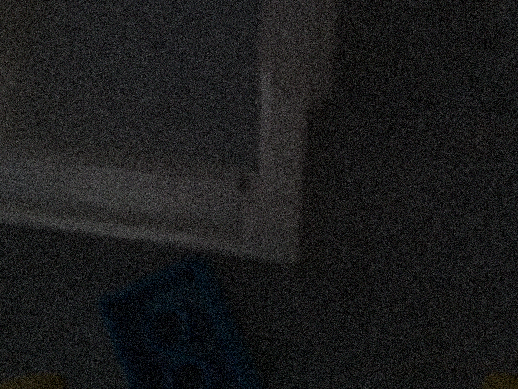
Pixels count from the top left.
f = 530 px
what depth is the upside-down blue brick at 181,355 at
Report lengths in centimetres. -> approx. 15.2 centimeters
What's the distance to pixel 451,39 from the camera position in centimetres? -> approx. 17.7 centimeters
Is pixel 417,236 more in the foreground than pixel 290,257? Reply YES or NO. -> NO
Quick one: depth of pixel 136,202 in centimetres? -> approx. 14.0 centimeters
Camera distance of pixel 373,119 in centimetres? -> approx. 17.6 centimeters
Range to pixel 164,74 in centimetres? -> approx. 18.7 centimeters
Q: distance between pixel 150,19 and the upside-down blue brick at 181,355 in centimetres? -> approx. 11.8 centimeters
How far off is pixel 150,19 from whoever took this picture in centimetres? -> approx. 19.2 centimeters
